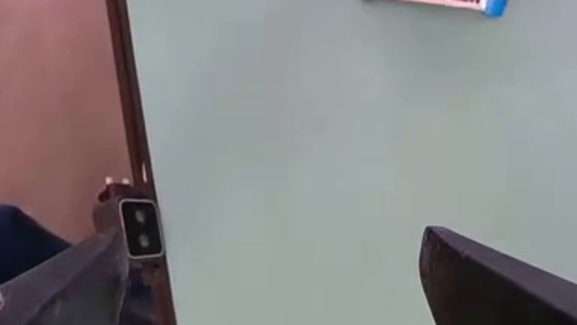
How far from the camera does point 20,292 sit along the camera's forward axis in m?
0.069

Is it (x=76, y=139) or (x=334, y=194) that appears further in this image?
(x=76, y=139)

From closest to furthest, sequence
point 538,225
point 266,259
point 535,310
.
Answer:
point 535,310 < point 538,225 < point 266,259

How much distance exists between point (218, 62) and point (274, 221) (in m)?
0.131

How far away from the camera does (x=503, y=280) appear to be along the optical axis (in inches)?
3.29

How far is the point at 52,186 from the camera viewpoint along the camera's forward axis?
1.442 m

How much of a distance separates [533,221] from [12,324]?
0.308 metres

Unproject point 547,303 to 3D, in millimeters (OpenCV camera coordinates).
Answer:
(37, 20, 75)

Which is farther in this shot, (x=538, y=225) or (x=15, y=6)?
(x=15, y=6)

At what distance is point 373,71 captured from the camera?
34.8 centimetres

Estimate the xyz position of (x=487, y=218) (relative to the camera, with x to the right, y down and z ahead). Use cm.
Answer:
(12.1, 3.5, 31.6)

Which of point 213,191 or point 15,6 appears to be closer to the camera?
point 213,191

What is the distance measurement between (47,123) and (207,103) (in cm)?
130.6

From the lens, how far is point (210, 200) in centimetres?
37.0

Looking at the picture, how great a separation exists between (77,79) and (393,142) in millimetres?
1368

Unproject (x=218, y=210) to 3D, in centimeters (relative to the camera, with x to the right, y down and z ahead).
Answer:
(-5.4, 3.6, 36.7)

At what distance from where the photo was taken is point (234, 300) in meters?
0.354

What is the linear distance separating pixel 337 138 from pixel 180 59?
0.476 ft

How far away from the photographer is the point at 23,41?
1565 millimetres

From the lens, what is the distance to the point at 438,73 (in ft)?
1.099

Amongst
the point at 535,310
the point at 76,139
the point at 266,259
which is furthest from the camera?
the point at 76,139

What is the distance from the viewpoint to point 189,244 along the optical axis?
370 millimetres
